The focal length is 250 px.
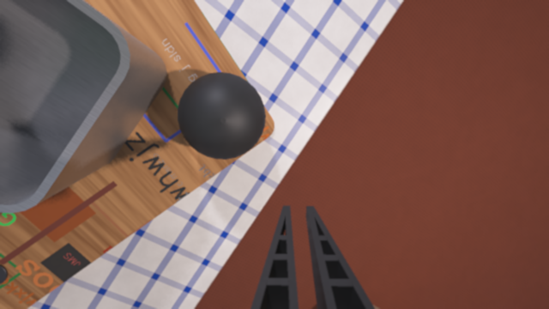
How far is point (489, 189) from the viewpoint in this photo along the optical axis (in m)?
1.366

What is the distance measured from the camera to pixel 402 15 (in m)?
1.068

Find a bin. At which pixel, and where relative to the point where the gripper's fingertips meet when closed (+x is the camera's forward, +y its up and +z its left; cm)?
[61, 93], offset (7.5, 7.5, 17.9)

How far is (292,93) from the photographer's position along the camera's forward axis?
24.1cm

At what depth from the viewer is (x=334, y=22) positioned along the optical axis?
235mm

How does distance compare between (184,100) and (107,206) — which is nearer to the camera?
(184,100)

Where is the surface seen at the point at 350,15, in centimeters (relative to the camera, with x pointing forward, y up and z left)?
(23.6, 13.0, -7.1)

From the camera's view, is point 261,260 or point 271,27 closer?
point 271,27

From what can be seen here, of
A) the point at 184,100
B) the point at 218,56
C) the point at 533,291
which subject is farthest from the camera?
the point at 533,291

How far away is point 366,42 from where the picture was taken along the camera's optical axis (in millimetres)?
245

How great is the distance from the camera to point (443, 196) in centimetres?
131.6

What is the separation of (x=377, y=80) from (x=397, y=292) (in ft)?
3.749

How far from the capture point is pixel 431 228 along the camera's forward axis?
4.410ft

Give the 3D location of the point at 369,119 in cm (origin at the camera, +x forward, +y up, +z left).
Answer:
(113.9, 15.7, -42.7)

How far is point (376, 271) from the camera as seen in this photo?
133.0 cm

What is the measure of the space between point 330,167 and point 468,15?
0.915m

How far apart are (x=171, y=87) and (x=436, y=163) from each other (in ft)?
4.528

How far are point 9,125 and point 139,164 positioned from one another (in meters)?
0.093

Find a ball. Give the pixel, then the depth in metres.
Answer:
(221, 115), 0.165 metres
